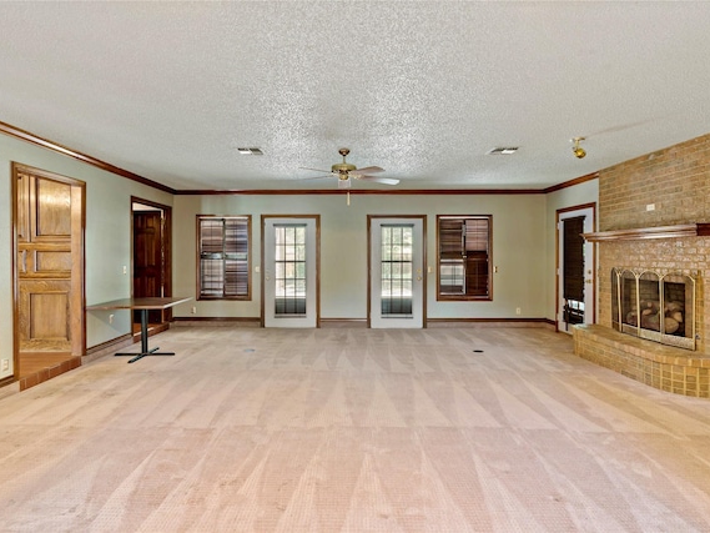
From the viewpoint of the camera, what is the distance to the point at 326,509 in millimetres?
2215

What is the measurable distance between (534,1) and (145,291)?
7758mm

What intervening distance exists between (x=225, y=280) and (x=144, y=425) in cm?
471

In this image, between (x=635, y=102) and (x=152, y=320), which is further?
(x=152, y=320)

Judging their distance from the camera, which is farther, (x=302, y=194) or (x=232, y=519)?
(x=302, y=194)

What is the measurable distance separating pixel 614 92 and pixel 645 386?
297 cm

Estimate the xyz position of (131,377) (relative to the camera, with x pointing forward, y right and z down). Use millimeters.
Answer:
(4542, -2449, 1218)

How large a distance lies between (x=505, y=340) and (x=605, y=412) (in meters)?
3.10

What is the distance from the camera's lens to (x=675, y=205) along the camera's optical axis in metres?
4.64

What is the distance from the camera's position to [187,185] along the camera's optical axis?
7198 millimetres

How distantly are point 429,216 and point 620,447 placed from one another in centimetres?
528

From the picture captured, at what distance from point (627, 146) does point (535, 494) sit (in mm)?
3982

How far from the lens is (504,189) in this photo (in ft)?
25.0

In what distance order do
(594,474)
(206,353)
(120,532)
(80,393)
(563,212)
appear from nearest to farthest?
(120,532) < (594,474) < (80,393) < (206,353) < (563,212)

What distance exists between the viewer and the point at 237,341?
21.2ft

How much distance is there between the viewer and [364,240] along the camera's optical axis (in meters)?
7.75

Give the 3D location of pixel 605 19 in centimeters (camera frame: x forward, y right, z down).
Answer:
(215, 127, -125)

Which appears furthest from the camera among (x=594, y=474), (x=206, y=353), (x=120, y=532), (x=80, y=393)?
(x=206, y=353)

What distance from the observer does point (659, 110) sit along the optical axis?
11.4 feet

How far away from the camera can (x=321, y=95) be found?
3.09 meters

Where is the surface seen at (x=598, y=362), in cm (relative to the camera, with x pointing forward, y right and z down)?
(517, 295, 117)

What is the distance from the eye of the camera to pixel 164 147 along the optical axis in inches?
183
